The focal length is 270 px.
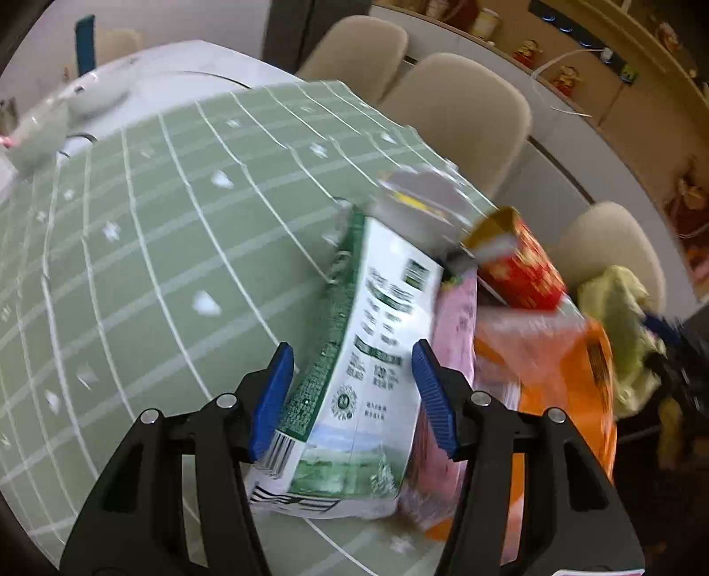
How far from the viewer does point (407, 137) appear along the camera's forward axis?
1.021 ft

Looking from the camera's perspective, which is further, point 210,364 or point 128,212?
point 128,212

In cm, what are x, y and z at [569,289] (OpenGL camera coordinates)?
(35.5, -1.1, -34.0)

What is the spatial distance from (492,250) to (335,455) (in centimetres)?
14.8

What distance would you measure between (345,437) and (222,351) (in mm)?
81

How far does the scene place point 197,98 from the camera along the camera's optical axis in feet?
0.862

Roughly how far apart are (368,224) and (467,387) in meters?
0.097

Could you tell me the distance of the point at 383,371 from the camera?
0.370ft

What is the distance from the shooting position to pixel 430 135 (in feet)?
2.249

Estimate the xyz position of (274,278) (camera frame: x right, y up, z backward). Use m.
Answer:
(-0.048, 0.003, -0.165)

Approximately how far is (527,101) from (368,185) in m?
0.780

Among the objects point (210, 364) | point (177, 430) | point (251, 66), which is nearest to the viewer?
point (177, 430)

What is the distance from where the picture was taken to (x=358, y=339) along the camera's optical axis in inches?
4.50

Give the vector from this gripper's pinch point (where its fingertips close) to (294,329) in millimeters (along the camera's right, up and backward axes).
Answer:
(-32, 8, -22)

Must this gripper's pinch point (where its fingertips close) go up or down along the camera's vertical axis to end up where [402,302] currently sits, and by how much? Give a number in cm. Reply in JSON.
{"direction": "up", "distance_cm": 2.5}

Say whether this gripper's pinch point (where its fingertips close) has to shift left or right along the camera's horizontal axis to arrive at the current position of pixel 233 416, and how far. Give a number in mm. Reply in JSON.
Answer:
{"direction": "left", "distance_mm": 35}

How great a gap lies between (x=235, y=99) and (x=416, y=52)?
830mm

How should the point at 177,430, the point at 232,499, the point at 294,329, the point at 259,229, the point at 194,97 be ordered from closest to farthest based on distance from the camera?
the point at 232,499 → the point at 177,430 → the point at 294,329 → the point at 259,229 → the point at 194,97

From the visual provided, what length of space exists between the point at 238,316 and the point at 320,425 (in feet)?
0.265

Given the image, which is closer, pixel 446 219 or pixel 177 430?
pixel 177 430

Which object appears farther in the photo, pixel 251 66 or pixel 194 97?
pixel 251 66

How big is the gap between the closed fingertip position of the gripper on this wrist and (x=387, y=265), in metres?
0.047

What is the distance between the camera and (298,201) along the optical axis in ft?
0.663

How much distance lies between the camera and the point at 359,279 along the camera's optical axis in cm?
12.8

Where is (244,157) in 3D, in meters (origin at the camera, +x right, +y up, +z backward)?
(-0.096, 0.112, -0.213)

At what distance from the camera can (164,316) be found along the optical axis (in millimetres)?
131

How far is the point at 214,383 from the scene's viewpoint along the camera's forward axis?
12.4 cm
